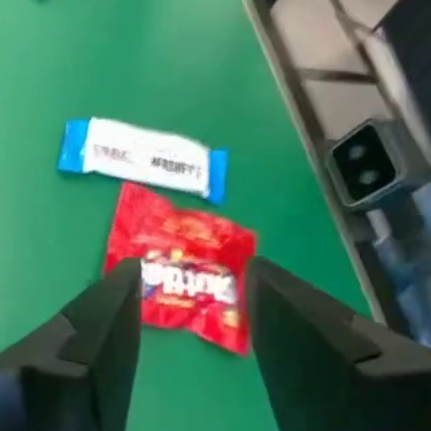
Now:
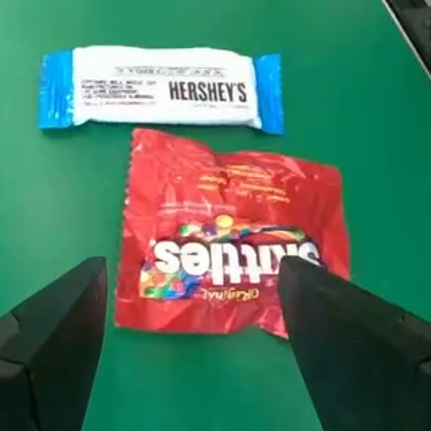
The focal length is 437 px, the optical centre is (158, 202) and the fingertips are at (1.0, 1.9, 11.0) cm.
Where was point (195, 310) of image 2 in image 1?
[150, 309]
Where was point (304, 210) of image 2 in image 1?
[229, 255]
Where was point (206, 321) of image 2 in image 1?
[156, 317]
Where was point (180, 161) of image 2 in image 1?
[151, 209]
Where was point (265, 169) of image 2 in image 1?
[207, 225]
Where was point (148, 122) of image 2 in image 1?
[132, 180]
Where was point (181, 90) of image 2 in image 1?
[158, 163]
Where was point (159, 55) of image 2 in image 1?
[147, 137]
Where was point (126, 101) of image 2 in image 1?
[120, 163]
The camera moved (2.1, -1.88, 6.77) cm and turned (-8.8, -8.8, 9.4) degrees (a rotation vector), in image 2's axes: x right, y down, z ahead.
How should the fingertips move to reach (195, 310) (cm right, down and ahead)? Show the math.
In image 1: (150, 309)
Lens distortion: small
Corrected for the turn = (150, 309) rotated by (8.8, 8.8, -9.4) degrees = (229, 235)
Shift in y = 235 - 310 = -75 px
Pixels from centre = 235 - 202 = 33 px
Depth = (focal length × move down - pixels from centre × move ahead) / shift = (437 × (-1.88) - 33 × 6.77) / (-75) = (-821.56 - 223.41) / (-75) = -1044.97 / (-75) = 13.9 cm
Right of the camera = (x - centre x) × depth / focal length = (195 - 158) × 13.9 / 437 = 1.2 cm
Down from the camera = (y - centre y) × depth / focal length = (310 - 202) × 13.9 / 437 = 3.4 cm
Offset = (right, down, depth) - fingertips = (1.2, 3.4, 13.9) - (1.0, 1.9, 11.0) = (0.2, 1.5, 2.9) cm
Between the fingers? no
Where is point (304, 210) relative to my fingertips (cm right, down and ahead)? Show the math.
In image 1: (229, 255)
Lens distortion: small
Corrected for the turn = (229, 255) rotated by (8.8, 8.8, -9.4) degrees = (302, 170)
Shift in y = 170 - 210 = -40 px
Pixels from centre = 170 - 202 = -32 px
Depth = (focal length × move down - pixels from centre × move ahead) / shift = (437 × (-1.88) - (-32) × 6.77) / (-40) = (-821.56 - (-216.64)) / (-40) = -604.92 / (-40) = 15.1 cm
Right of the camera = (x - centre x) × depth / focal length = (304 - 158) × 15.1 / 437 = 5.0 cm
Down from the camera = (y - centre y) × depth / focal length = (210 - 202) × 15.1 / 437 = 0.3 cm
Offset = (right, down, depth) - fingertips = (5.0, 0.3, 15.1) - (1.0, 1.9, 11.0) = (4.0, -1.6, 4.1) cm
Between the fingers? no
